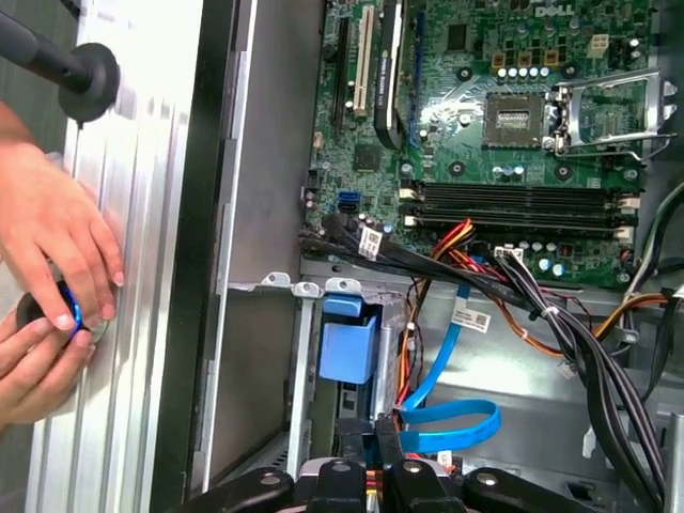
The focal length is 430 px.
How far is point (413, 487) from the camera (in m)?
0.096
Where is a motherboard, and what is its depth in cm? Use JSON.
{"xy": [452, 122], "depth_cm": 32.7}
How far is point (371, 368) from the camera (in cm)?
20.5
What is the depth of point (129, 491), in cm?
41.0
